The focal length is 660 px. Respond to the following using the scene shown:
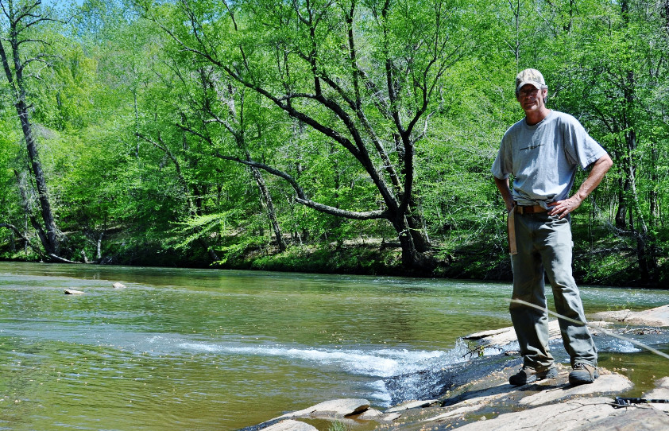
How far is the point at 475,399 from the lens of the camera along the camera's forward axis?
4452mm

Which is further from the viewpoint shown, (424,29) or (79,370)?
(424,29)

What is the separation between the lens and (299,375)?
6610mm

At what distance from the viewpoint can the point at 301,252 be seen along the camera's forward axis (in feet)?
91.5

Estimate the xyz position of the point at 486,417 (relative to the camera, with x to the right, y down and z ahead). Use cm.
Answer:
(87, 116, 378)

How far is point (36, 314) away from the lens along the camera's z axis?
10988 millimetres

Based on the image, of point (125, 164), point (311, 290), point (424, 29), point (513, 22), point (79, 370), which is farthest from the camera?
point (125, 164)

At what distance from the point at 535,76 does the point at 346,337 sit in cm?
546

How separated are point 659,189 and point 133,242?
963 inches

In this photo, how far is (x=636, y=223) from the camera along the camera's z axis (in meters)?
19.7

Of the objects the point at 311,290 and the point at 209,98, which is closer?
the point at 311,290

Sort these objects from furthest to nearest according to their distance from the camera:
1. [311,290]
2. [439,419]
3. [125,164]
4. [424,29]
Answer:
[125,164] → [424,29] → [311,290] → [439,419]

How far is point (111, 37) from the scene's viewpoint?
38.3 meters

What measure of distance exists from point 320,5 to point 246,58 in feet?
11.2

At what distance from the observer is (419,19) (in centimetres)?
1958

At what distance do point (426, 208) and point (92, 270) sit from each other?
13.0 m

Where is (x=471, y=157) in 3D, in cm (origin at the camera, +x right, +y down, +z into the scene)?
(442, -186, 2139)

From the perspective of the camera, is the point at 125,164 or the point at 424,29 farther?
the point at 125,164

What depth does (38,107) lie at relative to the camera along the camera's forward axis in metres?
30.8

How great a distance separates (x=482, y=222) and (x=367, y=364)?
14050 mm

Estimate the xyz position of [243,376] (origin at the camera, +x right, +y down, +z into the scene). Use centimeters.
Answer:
(-90, 160, 656)

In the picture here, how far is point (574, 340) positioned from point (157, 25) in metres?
23.8

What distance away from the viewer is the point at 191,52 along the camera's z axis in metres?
22.7
